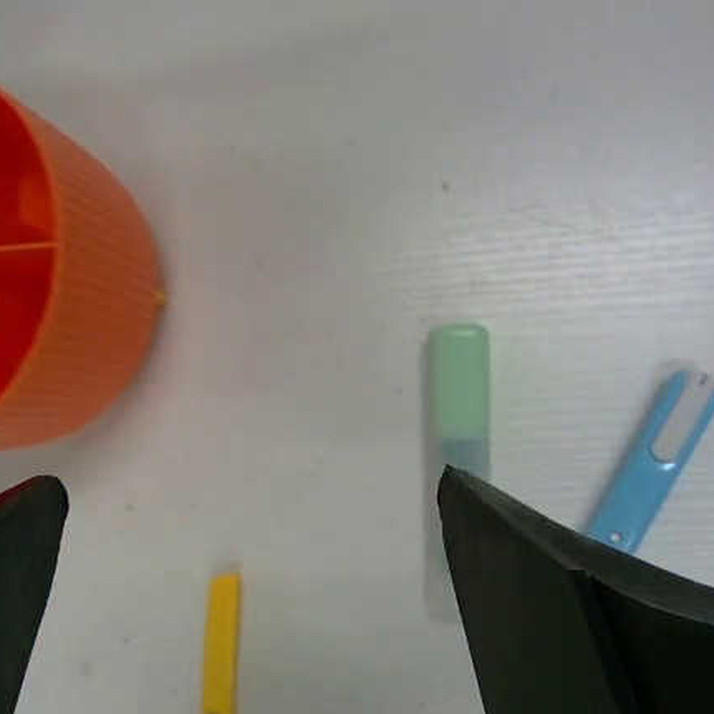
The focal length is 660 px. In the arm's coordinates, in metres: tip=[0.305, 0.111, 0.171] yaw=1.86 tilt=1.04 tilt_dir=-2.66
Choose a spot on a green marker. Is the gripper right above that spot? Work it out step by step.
Green marker: at (459, 347)
Going straight down, the gripper lands at: (368, 488)
Offset right in the picture ≈ 0.042 m
Offset up in the picture ≈ 0.055 m
Picture right, in the arm's axes = (cos(yaw), sin(yaw)) = (cos(1.86), sin(1.86)) = (-0.285, 0.958)
Picture up, in the arm's axes = (-sin(yaw), cos(yaw)) = (-0.958, -0.285)
Move = offset right · picture right + offset up · picture up = 0.042 · (-0.285, 0.958) + 0.055 · (-0.958, -0.285) = (-0.065, 0.025) m
Goal = tip + move = (0.305, 0.111) + (-0.065, 0.025) = (0.240, 0.136) m
Distance to move = √((-0.065)² + 0.025²) = 0.070 m
Lined up (within 0.02 m)? 0.070 ≥ 0.02, so no
